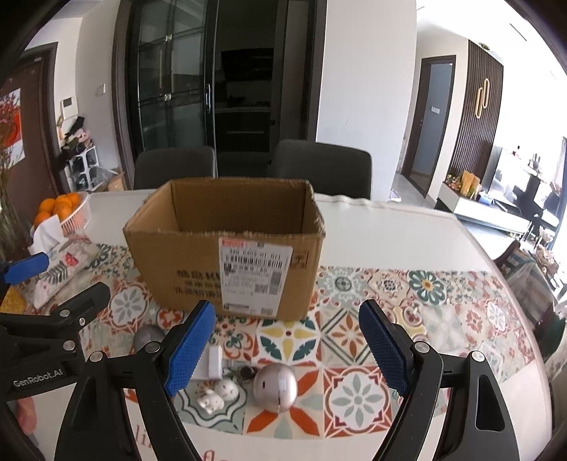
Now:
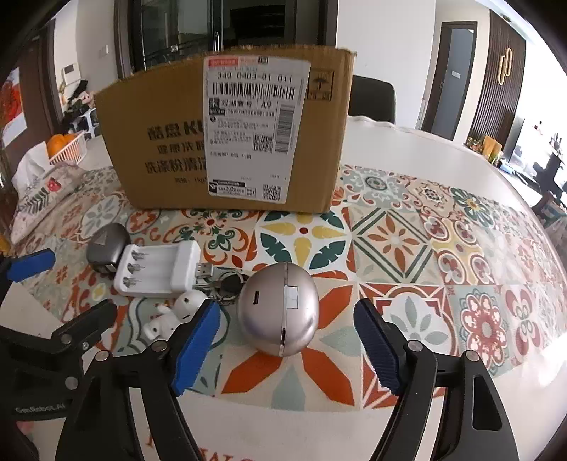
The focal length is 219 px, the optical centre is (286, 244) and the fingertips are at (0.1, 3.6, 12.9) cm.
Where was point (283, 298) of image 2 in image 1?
[278, 384]
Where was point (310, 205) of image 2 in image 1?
[293, 317]
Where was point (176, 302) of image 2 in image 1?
[216, 386]
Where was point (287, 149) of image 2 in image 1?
[277, 292]
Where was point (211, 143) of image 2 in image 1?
[225, 285]
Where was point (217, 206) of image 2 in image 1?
[227, 313]
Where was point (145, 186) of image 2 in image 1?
[173, 298]
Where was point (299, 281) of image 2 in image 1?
[287, 374]
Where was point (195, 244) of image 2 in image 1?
[219, 348]
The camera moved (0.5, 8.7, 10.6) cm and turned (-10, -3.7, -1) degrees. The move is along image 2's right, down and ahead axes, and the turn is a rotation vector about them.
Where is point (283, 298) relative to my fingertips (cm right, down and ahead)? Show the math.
Same point in image 1: (278, 384)
Lens distortion: too large to triangulate
Depth: about 12.7 cm
Right of the camera = (x - centre x) * depth / focal length = (283 - 286) * 12.7 / 219 = -0.2 cm
Down from the camera = (y - centre y) * depth / focal length = (298 - 244) * 12.7 / 219 = 3.1 cm
Offset = (right, down, depth) - fingertips = (-0.2, 3.1, 12.7) - (0.1, 3.6, 12.9) = (-0.3, -0.5, -0.2) cm
Between the fingers? yes
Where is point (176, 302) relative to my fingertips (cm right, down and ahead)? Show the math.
Same point in image 1: (216, 386)
Lens distortion: too large to triangulate
Depth: about 12.9 cm
Right of the camera: about -7.3 cm
Down from the camera: about 3.9 cm
Offset = (right, down, depth) - fingertips = (-7.3, 3.9, 12.9) - (0.1, 3.6, 12.9) = (-7.4, 0.3, 0.0) cm
Between the fingers? no
